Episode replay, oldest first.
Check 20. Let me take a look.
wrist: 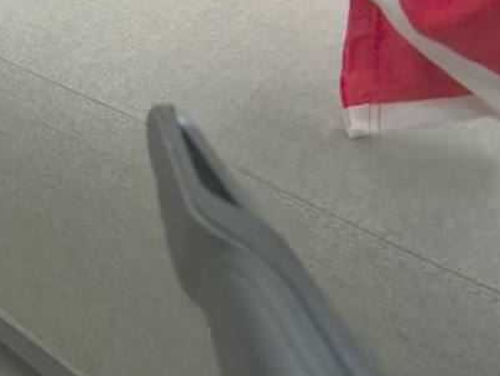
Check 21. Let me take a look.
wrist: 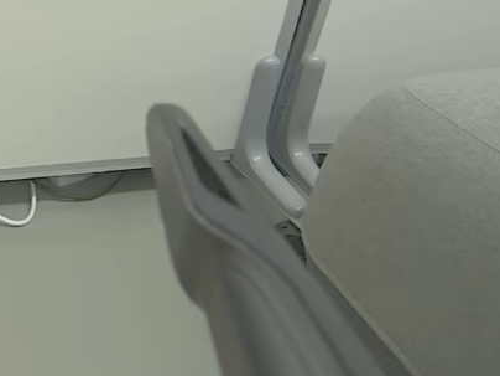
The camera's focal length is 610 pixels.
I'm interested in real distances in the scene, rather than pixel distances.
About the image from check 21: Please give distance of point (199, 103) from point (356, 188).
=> 0.303 meters
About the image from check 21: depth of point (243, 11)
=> 0.865 meters
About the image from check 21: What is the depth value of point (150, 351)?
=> 0.750 meters
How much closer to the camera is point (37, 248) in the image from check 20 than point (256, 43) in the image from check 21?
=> 0.464 meters
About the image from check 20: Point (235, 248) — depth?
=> 0.079 meters
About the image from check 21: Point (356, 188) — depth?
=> 0.712 meters
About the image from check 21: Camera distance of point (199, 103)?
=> 0.926 meters
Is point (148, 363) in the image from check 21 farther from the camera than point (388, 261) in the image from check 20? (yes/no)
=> yes
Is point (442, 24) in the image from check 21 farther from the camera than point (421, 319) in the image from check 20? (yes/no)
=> yes
